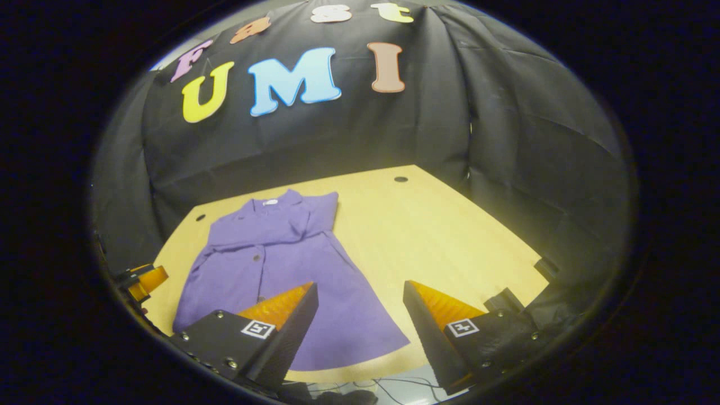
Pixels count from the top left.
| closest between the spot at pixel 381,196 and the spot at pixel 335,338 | the spot at pixel 335,338 |
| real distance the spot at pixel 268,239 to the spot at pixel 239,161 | 0.472 m |
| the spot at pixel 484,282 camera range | 0.242 m |
